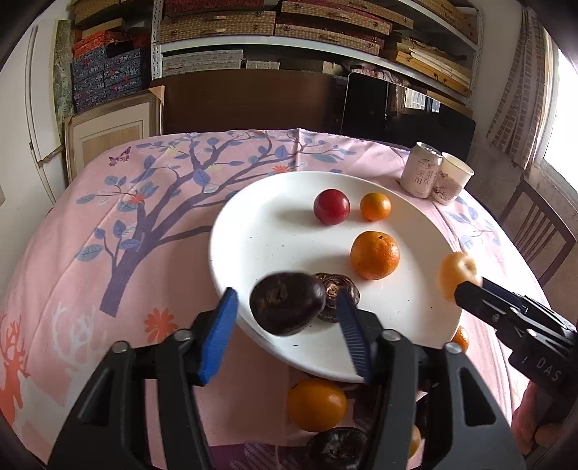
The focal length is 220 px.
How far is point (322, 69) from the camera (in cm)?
85.1
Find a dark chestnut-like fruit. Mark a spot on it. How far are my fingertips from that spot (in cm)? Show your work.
Where the fingertips would meet: pixel (285, 295), depth ≈ 13.1 cm
Dark chestnut-like fruit: pixel (284, 300), depth ≈ 11.1 cm
Forward = object depth − fingertip depth = 11.1 − 13.1 = -2.0 cm
Right of the fingertips ≈ -0.1 cm
Down from the fingertips ≈ -0.2 cm
Straight-line distance = √(forward² + right² + down²) = √((-2.0)² + (-0.1)² + (-0.2)²) = 2.0 cm
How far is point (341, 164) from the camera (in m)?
0.388
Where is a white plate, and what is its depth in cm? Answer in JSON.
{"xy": [267, 230], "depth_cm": 23.3}
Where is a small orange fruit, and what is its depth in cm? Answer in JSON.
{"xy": [316, 402], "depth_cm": 10.1}
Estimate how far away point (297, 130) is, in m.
0.489
